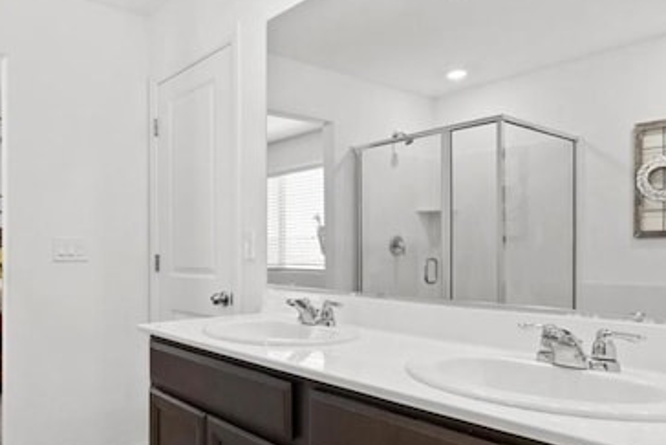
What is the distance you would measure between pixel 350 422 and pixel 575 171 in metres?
0.78

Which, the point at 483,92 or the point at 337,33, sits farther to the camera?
the point at 337,33

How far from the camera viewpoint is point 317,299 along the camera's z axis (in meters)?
1.92

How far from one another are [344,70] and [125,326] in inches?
70.2

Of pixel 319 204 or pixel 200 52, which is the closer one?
pixel 319 204

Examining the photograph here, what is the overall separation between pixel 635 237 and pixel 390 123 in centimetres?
74

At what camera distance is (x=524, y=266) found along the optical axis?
56.6 inches

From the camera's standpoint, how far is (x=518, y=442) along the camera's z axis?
860 millimetres

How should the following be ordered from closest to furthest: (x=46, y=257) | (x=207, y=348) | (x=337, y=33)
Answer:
(x=207, y=348), (x=337, y=33), (x=46, y=257)

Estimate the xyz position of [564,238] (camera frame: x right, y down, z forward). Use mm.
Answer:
(534, 45, 1366)

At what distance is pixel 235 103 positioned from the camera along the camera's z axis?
7.42ft

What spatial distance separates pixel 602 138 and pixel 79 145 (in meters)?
2.27

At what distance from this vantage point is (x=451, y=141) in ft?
5.21

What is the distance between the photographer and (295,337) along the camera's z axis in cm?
176

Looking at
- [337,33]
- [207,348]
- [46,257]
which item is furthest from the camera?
[46,257]

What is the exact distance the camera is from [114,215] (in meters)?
2.71

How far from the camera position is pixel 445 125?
1596 mm

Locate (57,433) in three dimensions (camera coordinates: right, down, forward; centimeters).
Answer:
(-136, 104, 241)

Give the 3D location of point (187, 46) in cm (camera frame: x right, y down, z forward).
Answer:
(-72, -85, 259)

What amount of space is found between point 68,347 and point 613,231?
2.35 m

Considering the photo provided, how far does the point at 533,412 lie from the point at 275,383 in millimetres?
576

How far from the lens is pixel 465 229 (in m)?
1.55

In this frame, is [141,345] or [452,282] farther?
[141,345]
